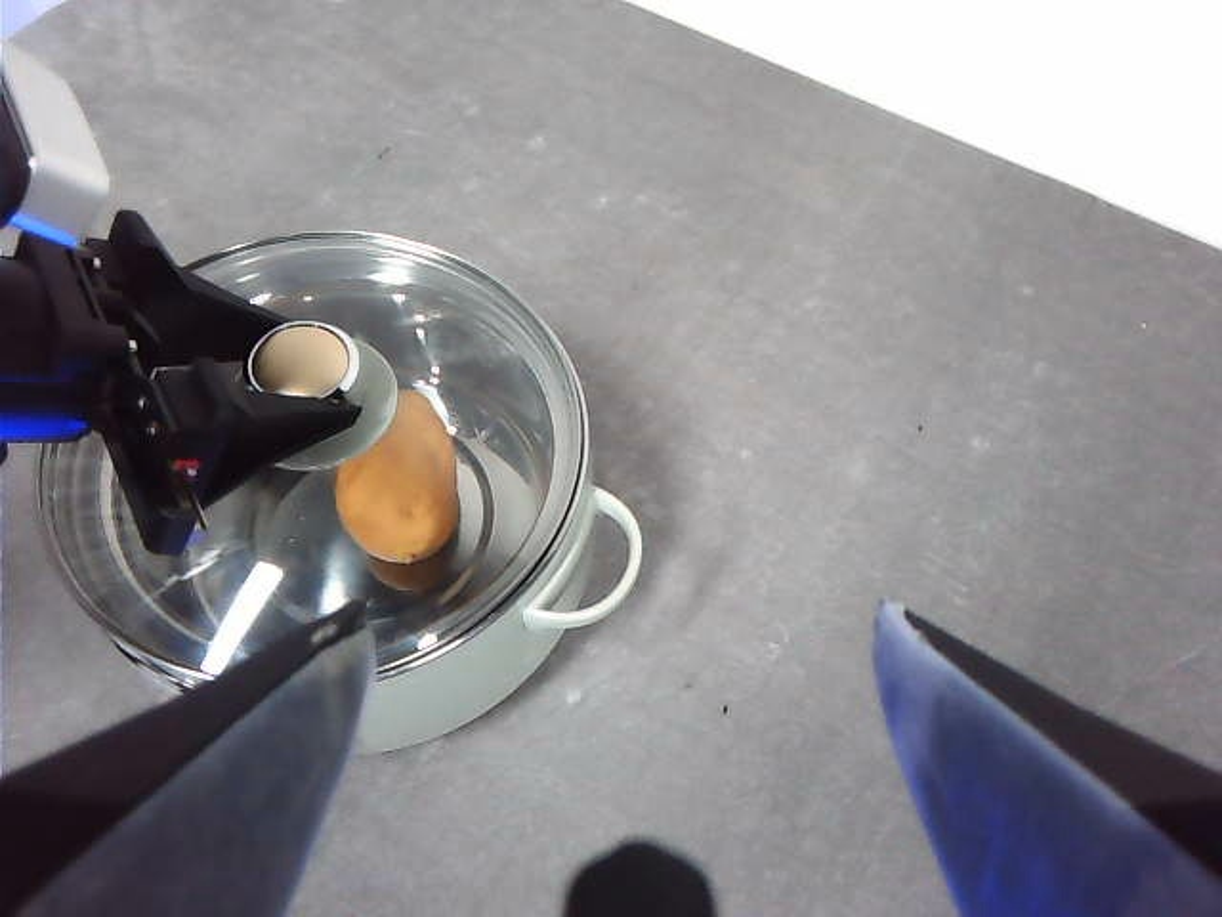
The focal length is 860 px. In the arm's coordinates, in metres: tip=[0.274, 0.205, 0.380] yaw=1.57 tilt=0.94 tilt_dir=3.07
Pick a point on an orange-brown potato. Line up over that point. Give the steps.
Orange-brown potato: pixel (398, 488)
Going straight down, the gripper lands at: (550, 890)
Offset right in the image ≈ -0.089 m
Offset up in the image ≈ 0.166 m
Image right, in the arm's axes = (cos(yaw), sin(yaw)) = (cos(1.57), sin(1.57)) = (0.001, 1.000)
Image up, in the arm's axes = (-sin(yaw), cos(yaw)) = (-1.000, 0.001)
Move = offset right × image right + offset up × image up = -0.089 × (0.001, 1.000) + 0.166 × (-1.000, 0.001) = (-0.166, -0.089) m
Target = tip + move = (0.274, 0.205) + (-0.166, -0.089) = (0.108, 0.116) m
Distance to move = √((-0.166)² + (-0.089)²) = 0.188 m
Lined up to begin with (within 0.02 m)? 0.188 ≥ 0.02, so no
